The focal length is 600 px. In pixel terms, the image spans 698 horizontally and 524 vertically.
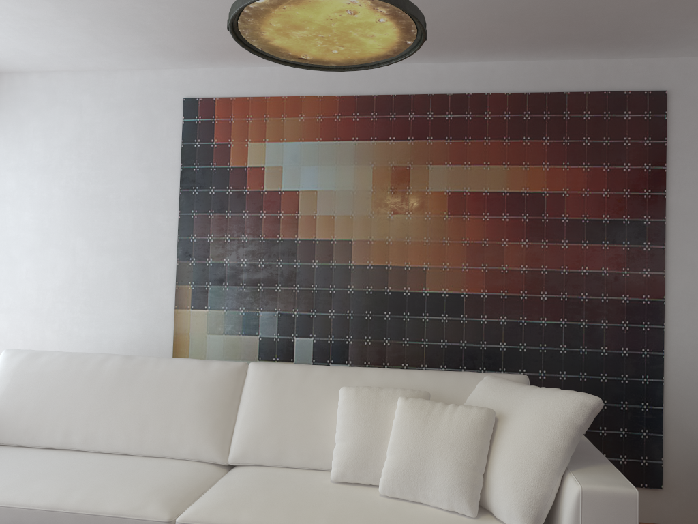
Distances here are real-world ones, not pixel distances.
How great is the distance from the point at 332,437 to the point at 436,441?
20.9 inches

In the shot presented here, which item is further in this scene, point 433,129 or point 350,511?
point 433,129

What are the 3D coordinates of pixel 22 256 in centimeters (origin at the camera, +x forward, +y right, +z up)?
(382, -206, 3)

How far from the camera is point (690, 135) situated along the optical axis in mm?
3264

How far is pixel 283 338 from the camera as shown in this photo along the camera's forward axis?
11.6 ft

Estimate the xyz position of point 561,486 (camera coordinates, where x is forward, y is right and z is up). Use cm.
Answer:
(208, 73, -77)

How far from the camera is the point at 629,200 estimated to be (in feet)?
10.8

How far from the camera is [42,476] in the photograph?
241cm

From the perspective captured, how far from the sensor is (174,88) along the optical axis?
12.2 feet

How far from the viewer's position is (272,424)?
265cm

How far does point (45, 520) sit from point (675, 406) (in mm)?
3021

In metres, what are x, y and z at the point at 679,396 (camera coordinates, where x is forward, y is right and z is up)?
(3.22, 1.76, -0.72)

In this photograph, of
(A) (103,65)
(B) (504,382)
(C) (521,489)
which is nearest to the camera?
(C) (521,489)

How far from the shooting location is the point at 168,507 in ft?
7.14

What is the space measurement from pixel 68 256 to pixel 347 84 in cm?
203

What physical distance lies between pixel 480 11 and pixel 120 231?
2423 mm

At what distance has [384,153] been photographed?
349cm

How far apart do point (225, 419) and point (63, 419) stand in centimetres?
76

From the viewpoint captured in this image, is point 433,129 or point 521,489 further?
point 433,129

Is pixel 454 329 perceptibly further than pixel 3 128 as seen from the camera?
No

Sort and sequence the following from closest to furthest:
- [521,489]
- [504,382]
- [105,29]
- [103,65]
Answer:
[521,489], [504,382], [105,29], [103,65]

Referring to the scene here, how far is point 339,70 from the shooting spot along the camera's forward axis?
205 centimetres

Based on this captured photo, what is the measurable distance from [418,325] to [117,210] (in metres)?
1.97
